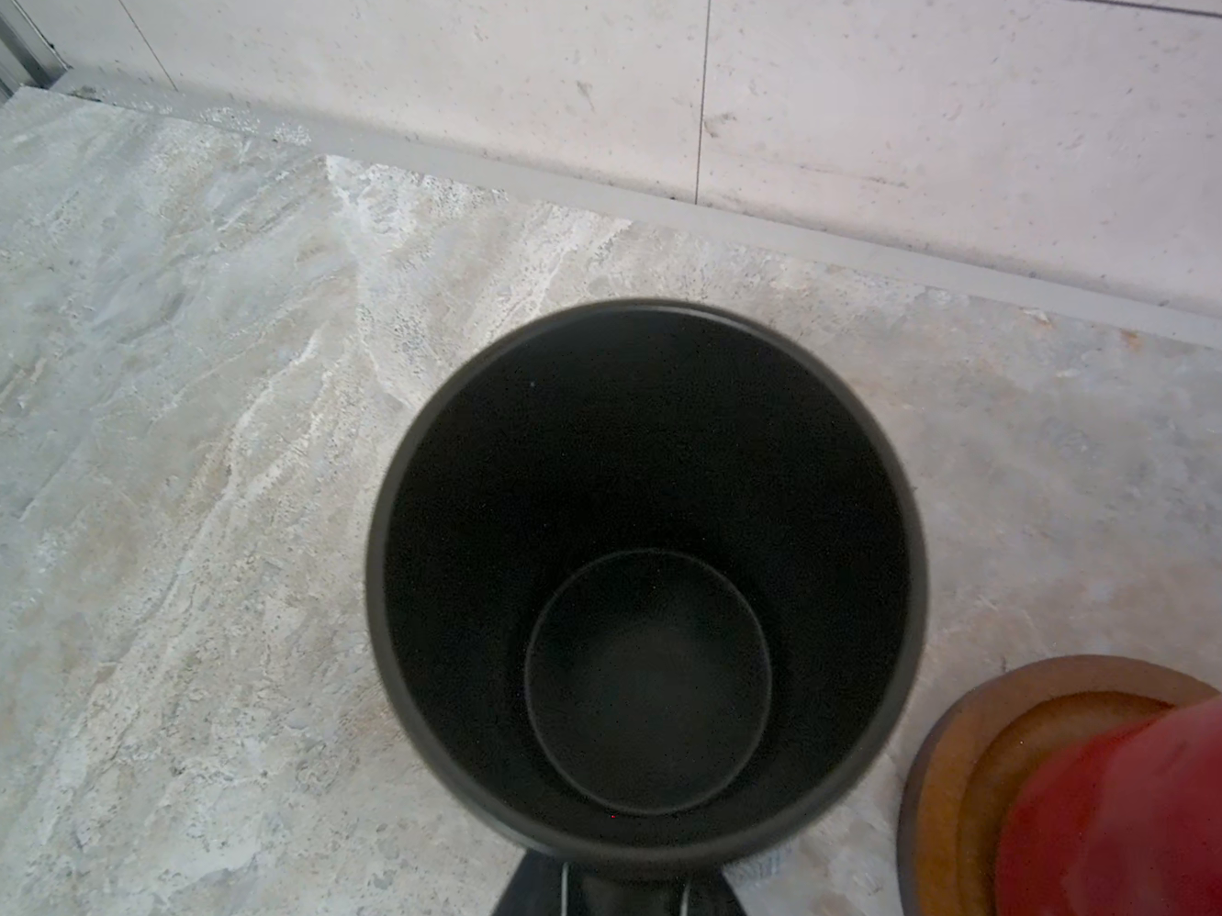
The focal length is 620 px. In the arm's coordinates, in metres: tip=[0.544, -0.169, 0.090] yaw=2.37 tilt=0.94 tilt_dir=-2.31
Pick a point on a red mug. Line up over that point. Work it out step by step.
Red mug: at (1197, 843)
Spot straight below the gripper: (627, 869)
Gap right in the image: about 0.086 m
Gap up in the image: about 0.004 m
Image right, in the arm's axes = (cos(yaw), sin(yaw)) = (cos(2.37), sin(2.37)) = (-0.717, 0.697)
Image up, in the arm's axes = (-sin(yaw), cos(yaw)) = (-0.697, -0.717)
Move = gap right * image right + gap up * image up = 0.086 * (-0.717, 0.697) + 0.004 * (-0.697, -0.717) = (-0.064, 0.057) m
Target = tip + move = (0.544, -0.169) + (-0.064, 0.057) = (0.480, -0.112) m
Distance to move = sqrt((-0.064)^2 + 0.057^2) = 0.086 m
Already lined up (within 0.02 m)? 0.086 >= 0.02, so no
